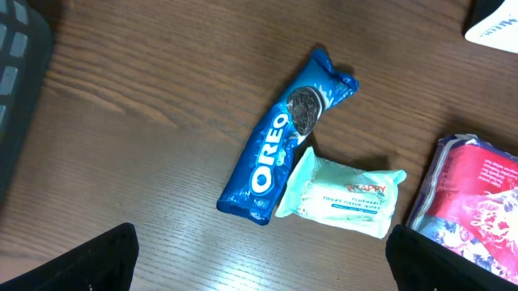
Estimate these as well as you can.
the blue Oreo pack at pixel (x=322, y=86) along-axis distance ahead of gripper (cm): 19.2
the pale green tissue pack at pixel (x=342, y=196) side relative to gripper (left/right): right
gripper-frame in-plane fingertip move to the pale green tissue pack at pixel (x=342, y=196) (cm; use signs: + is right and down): +8.1, +8.8
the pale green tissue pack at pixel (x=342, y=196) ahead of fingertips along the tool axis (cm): 14.2
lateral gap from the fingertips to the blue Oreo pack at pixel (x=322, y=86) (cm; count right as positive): +6.1
